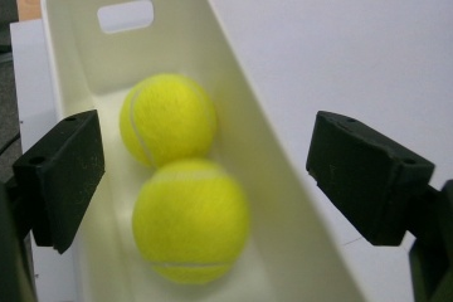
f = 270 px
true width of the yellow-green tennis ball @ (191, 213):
0.065 metres
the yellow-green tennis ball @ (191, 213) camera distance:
0.139 metres
